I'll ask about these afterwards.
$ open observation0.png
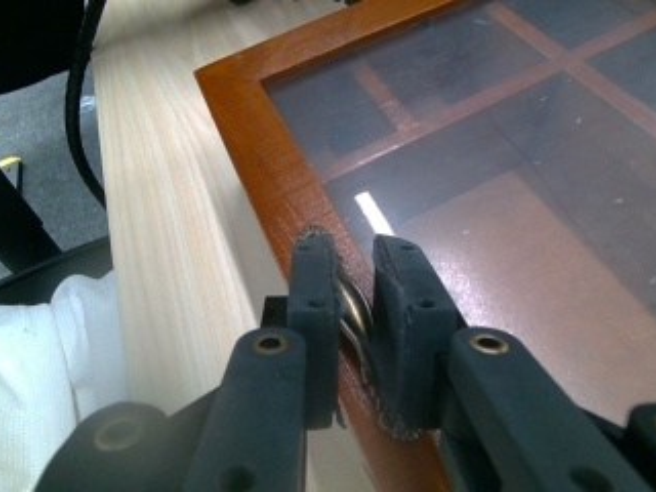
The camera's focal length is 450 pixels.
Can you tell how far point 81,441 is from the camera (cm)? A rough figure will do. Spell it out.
Five centimetres.
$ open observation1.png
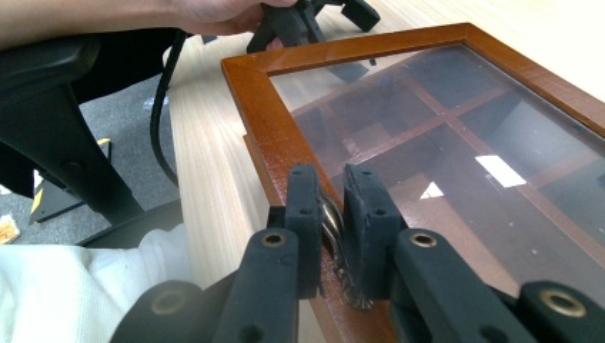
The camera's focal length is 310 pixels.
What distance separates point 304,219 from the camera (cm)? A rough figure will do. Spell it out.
Eight centimetres.
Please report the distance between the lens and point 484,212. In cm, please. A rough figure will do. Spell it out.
Sixteen centimetres.
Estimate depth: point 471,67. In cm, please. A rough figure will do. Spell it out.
Twenty-four centimetres.
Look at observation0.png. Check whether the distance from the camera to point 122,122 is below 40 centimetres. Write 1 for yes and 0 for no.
1
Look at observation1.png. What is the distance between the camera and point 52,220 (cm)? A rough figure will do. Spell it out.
One hundred twenty-six centimetres.
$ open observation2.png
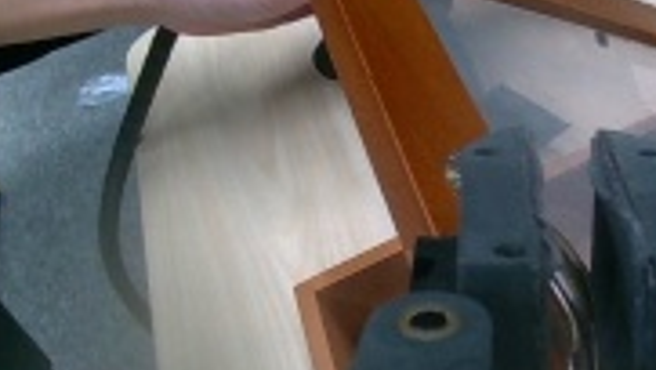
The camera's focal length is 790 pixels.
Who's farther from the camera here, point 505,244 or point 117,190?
Point 117,190.
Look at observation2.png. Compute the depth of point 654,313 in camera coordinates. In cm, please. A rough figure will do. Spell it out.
Seven centimetres.
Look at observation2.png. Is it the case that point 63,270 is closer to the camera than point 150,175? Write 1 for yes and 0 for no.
0
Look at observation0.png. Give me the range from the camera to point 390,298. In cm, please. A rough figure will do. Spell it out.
Nine centimetres.
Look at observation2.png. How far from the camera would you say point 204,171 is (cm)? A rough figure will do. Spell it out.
Forty-four centimetres.
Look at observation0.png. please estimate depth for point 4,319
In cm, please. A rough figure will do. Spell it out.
Thirty centimetres.
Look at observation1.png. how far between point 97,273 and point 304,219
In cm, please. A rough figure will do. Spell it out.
Thirty-four centimetres.
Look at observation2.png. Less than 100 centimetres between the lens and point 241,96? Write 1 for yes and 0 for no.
1
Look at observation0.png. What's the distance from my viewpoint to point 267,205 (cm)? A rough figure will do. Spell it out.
Sixteen centimetres.
